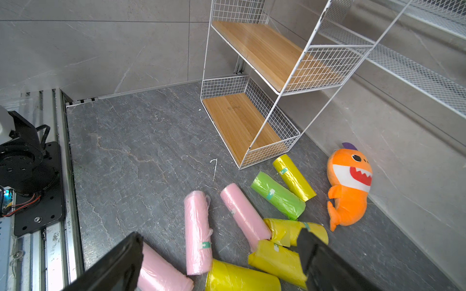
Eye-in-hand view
The pink roll at (250, 221) and the green roll at (287, 202) sit about 11.0 cm from each other.
For the pink roll at (250, 221), the width is 5.0 cm.
The physical width of the green roll at (287, 202) comes out to 5.1 cm.
